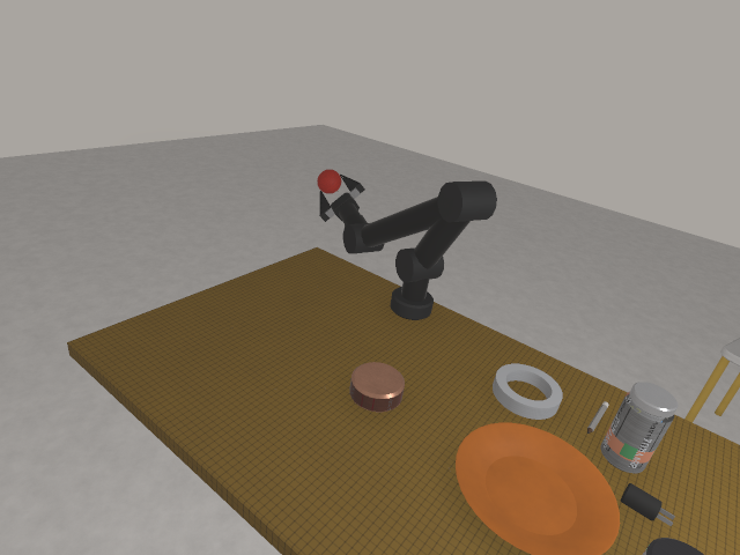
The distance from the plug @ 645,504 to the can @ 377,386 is 0.384 m.
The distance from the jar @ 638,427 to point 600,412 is 0.138 m.
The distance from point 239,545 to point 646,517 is 1.093 m.
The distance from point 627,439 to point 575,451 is 0.071 m.
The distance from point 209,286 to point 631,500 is 2.221 m.
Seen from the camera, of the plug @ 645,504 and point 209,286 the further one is point 209,286.
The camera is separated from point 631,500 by 0.621 m.
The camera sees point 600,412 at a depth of 0.783 m.
